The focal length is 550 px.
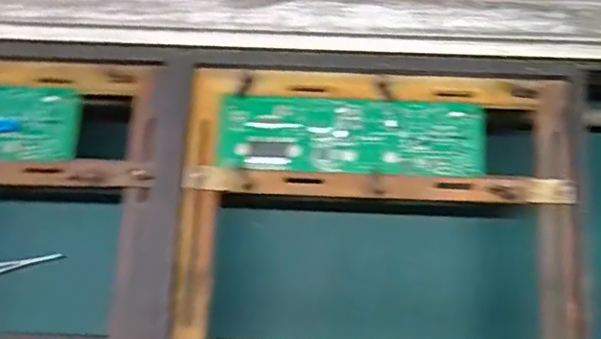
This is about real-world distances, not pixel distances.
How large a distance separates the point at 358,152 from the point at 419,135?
47 millimetres

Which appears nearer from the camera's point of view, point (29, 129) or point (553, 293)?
point (553, 293)

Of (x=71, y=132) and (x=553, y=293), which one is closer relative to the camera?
(x=553, y=293)

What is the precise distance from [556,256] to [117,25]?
1.201 feet

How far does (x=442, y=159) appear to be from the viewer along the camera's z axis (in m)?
0.402

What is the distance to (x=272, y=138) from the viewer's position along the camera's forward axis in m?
0.416

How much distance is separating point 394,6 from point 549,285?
23.4 centimetres

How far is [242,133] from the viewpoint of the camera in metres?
0.417

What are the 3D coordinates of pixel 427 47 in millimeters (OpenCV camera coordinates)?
(96, -92, 416)

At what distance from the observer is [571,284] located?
373 millimetres

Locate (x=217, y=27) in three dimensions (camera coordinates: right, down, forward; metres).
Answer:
(-0.061, -0.106, 0.425)

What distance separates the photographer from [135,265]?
398 millimetres

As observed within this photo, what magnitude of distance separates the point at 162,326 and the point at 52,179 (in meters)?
0.133

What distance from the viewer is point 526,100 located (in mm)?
404

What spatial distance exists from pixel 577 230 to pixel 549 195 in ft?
0.105

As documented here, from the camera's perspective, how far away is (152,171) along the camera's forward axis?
0.414 metres

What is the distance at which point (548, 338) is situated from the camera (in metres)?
0.373

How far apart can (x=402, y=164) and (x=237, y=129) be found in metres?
0.125

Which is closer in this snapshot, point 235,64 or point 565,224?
point 565,224

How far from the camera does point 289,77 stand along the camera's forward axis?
0.422m

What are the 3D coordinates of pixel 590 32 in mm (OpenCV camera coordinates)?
(221, -105, 406)
